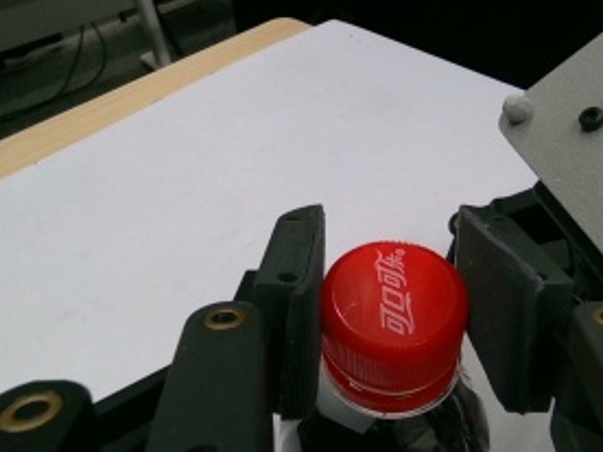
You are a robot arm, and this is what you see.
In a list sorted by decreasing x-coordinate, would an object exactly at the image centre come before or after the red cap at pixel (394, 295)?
After.

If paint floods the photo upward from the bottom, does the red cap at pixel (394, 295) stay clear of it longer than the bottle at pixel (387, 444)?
Yes.

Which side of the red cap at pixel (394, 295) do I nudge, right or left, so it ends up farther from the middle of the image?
Left.

